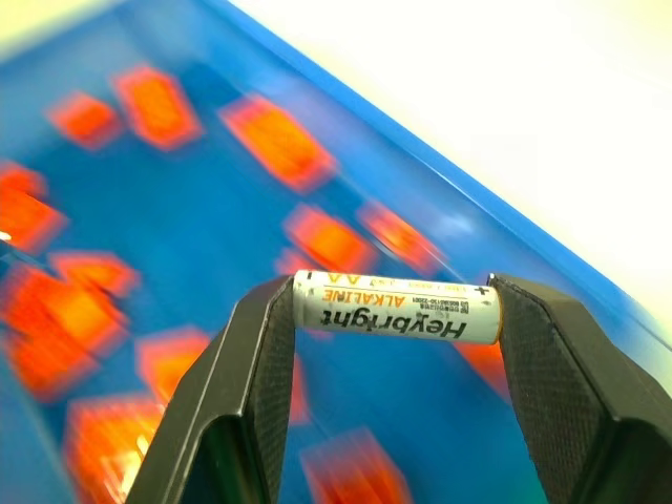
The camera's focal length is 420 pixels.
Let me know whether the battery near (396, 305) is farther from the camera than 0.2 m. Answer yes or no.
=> no
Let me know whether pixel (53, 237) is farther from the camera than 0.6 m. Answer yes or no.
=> no
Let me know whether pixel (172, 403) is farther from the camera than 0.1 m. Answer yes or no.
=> no
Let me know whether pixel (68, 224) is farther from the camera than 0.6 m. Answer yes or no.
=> no
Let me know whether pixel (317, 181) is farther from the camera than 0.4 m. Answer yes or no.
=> no
